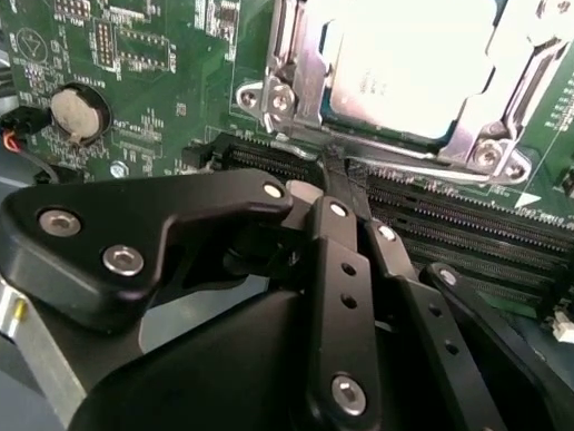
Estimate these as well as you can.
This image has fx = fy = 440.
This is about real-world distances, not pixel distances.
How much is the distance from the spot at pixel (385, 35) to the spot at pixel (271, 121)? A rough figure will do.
approx. 5 centimeters
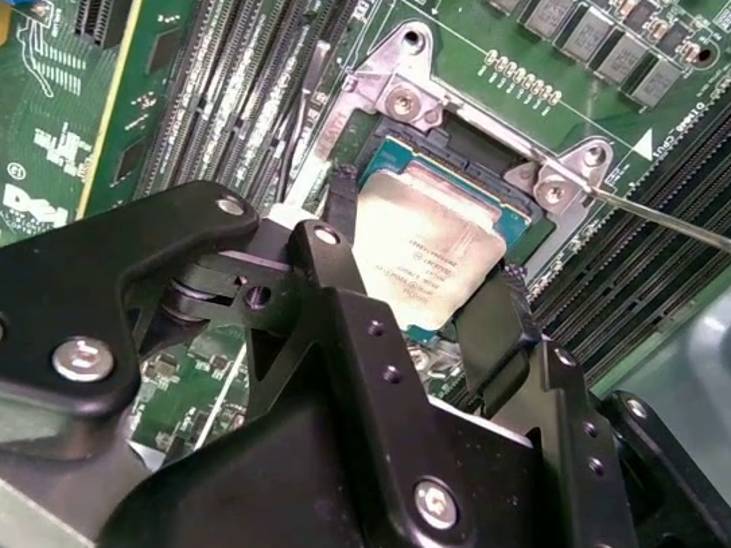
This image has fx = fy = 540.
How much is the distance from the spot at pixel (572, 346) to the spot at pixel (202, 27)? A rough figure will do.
approx. 14 centimeters
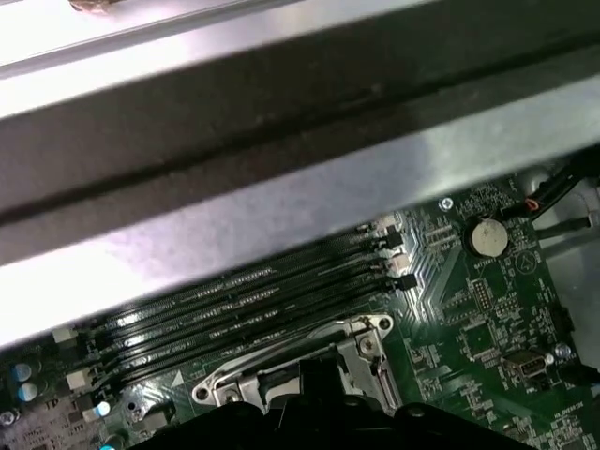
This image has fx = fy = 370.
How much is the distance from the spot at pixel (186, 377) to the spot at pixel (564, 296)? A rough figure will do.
approx. 21 centimeters
